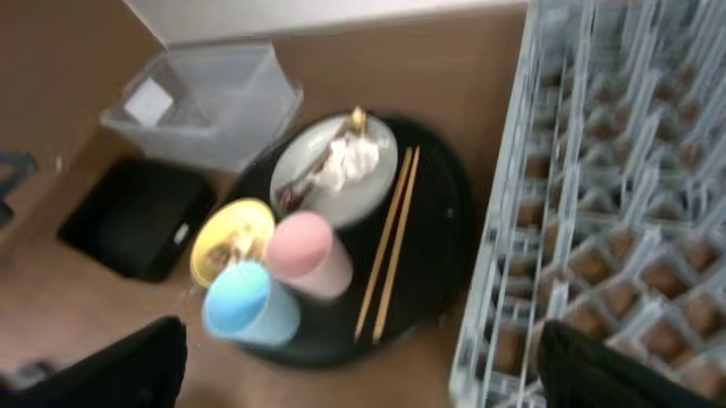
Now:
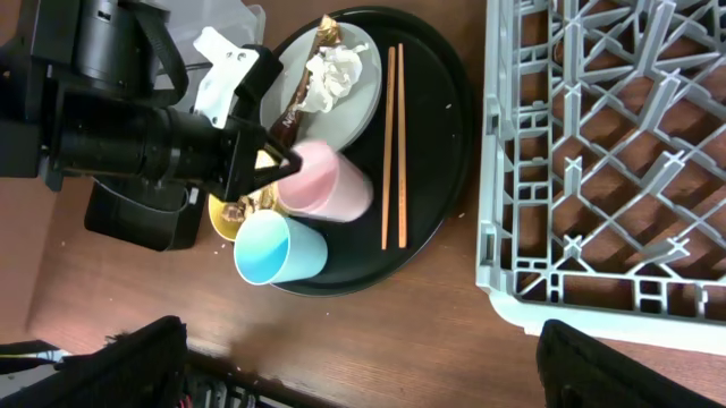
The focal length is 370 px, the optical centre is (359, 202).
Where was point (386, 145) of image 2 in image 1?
[384, 233]
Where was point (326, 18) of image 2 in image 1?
[357, 109]
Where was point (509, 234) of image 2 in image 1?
[487, 346]
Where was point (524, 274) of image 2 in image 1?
[494, 394]
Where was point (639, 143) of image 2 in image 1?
[619, 288]
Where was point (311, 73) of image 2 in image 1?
[332, 152]
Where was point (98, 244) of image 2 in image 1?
[61, 257]
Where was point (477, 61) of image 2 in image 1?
[482, 181]
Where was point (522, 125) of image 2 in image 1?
[515, 247]
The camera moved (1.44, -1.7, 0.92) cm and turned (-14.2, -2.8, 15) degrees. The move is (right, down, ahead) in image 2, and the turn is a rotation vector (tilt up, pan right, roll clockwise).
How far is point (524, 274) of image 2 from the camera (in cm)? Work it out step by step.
Same point in image 1: (494, 394)
Lens distortion: small
Without the rotation = (494, 394) rotated by (14.2, 2.8, -15) degrees = (535, 253)
Shift in y = 253 - 274 = -21 px
Pixels from centre = 253 - 202 = 51 px
Depth = (focal length * move down - pixels from centre * move ahead) / shift = (370 * (-1.7) - 51 * 0.92) / (-21) = (-629 - 46.92) / (-21) = -675.92 / (-21) = 32.2 cm
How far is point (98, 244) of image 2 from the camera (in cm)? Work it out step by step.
Same point in image 1: (61, 257)
Lens distortion: small
Without the rotation = (61, 257) rotated by (14.2, 2.8, -15) degrees = (109, 234)
Shift in x = 109 - 98 = 11 px
Pixels from centre = 109 - 359 = -250 px
Depth = (focal length * move right - pixels from centre * move ahead) / shift = (370 * 1.44 - (-250) * 0.92) / 11 = (532.8 - (-230)) / 11 = 762.8 / 11 = 69.3 cm
